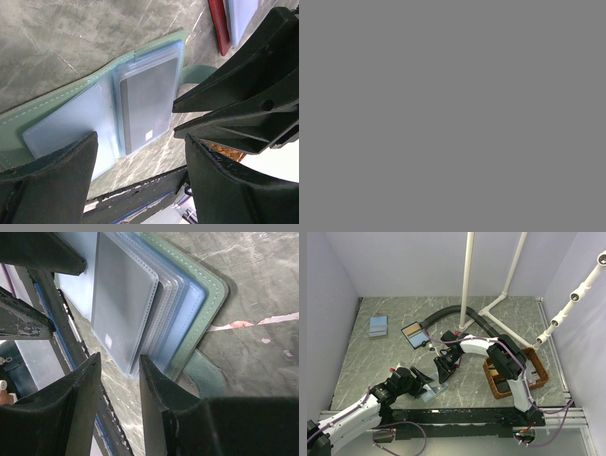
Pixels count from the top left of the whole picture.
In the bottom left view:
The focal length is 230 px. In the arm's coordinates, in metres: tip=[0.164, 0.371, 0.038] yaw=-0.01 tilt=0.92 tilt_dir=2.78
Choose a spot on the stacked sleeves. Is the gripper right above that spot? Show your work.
Stacked sleeves: pixel (131, 294)
Where the gripper would land: (127, 353)
Offset right in the image ≈ 0.004 m
Offset up in the image ≈ 0.045 m
Image right, in the arm's axes = (cos(yaw), sin(yaw)) = (cos(-0.01), sin(-0.01)) = (1.000, -0.010)
Image up, in the arm's axes = (-sin(yaw), cos(yaw)) = (0.010, 1.000)
Move = offset right × image right + offset up × image up = 0.004 × (1.000, -0.010) + 0.045 × (0.010, 1.000) = (0.004, 0.045) m
Target = tip + move = (0.164, 0.371) + (0.004, 0.045) = (0.168, 0.416) m
Length of the move = √(0.004² + 0.045²) = 0.045 m
Lined up (within 0.02 m)? 0.045 ≥ 0.02, so no
